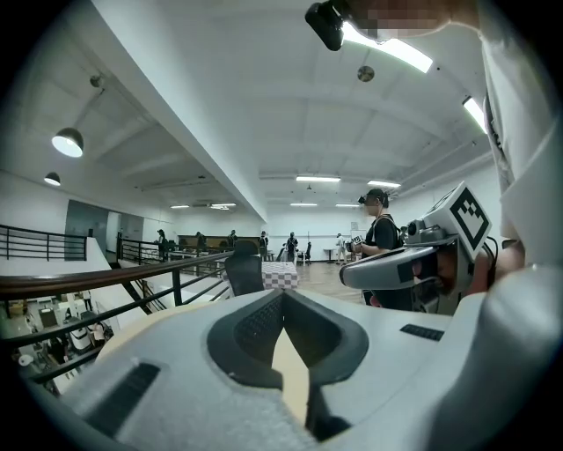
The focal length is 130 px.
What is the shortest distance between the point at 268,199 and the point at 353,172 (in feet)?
12.15

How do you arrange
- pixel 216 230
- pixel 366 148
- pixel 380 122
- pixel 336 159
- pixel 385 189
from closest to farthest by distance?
pixel 380 122 < pixel 366 148 < pixel 336 159 < pixel 385 189 < pixel 216 230

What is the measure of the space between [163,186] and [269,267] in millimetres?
5782

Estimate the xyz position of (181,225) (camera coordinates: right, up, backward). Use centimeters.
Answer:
(-521.7, -9.8, -589.1)

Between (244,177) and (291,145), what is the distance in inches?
63.49

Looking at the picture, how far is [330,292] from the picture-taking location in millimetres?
2949

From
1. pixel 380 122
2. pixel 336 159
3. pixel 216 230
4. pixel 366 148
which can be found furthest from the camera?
pixel 216 230

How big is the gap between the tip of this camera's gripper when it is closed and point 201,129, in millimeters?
1678

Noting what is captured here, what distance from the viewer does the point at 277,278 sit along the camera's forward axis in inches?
70.07

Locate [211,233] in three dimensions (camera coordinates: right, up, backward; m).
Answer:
(-3.369, -0.465, -5.831)

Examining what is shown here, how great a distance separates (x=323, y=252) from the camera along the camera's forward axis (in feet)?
18.83

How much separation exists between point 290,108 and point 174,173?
14.272 feet

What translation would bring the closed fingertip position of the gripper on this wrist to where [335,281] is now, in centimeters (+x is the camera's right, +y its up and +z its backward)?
(156.7, -166.7, -354.1)

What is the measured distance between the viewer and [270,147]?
3.38 meters

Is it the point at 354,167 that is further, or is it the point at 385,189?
the point at 385,189

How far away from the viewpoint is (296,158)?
385.1cm

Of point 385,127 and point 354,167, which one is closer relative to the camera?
point 385,127

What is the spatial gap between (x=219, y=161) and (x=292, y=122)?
2.05 m

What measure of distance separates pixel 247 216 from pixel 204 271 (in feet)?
10.04

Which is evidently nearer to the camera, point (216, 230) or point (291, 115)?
point (291, 115)

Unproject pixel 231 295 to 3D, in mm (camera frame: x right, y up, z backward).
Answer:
(-814, -1139, -1892)

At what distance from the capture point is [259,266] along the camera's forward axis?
157.2cm

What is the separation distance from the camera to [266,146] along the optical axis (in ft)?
10.97

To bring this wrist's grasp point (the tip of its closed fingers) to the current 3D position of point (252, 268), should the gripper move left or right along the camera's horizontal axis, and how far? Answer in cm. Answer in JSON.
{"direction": "left", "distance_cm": 36.3}

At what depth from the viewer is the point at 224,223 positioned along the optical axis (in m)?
5.89

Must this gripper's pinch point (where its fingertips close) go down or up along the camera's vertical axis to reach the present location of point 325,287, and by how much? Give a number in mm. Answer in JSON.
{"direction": "down", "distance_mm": 1627}

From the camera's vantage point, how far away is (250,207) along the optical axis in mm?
3695
